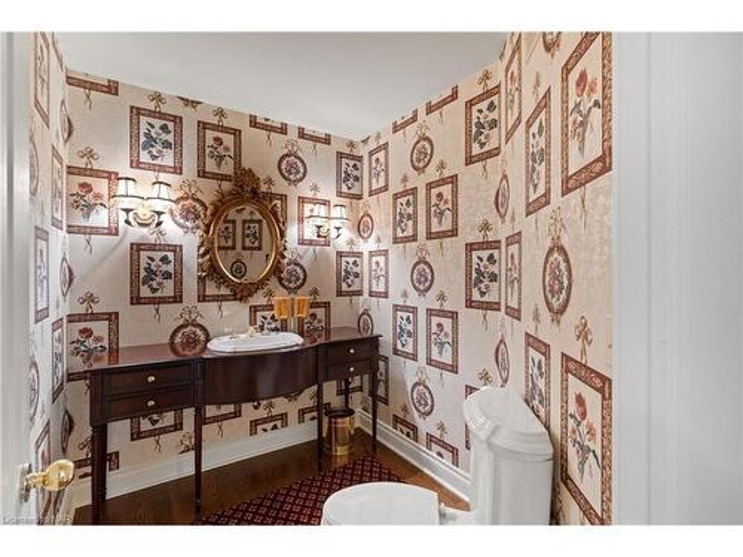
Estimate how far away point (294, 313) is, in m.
2.416
